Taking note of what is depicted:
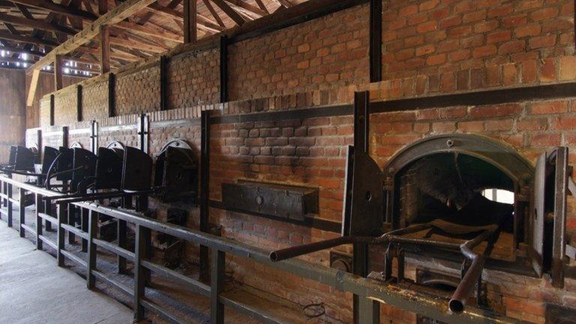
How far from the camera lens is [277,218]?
2824 mm

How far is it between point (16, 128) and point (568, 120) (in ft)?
42.8

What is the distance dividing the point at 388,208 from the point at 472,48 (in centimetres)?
111

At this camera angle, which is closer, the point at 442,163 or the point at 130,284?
the point at 442,163

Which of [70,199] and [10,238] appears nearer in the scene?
[70,199]

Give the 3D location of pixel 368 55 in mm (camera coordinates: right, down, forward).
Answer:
(592, -785, 2383)

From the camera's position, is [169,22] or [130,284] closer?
[130,284]

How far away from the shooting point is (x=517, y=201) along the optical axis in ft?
5.60

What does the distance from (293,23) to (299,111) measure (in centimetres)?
83

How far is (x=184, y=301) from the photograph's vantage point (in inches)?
117

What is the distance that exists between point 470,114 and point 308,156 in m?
1.17

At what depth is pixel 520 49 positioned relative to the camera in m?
1.80

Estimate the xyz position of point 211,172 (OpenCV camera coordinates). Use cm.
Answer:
(-81, 11, 342)

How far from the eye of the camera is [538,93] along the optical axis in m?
1.63

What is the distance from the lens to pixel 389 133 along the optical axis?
7.11ft

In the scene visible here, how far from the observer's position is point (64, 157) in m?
4.41

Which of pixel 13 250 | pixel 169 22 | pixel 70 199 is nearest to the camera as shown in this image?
pixel 70 199

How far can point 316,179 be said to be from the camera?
8.38 feet

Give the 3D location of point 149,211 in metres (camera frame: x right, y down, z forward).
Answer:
(-1.80, 0.64, 4.23)

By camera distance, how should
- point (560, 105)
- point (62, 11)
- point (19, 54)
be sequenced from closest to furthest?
point (560, 105)
point (62, 11)
point (19, 54)

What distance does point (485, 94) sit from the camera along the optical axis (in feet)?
5.82

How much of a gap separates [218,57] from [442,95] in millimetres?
2413

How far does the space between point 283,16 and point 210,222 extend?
2166mm
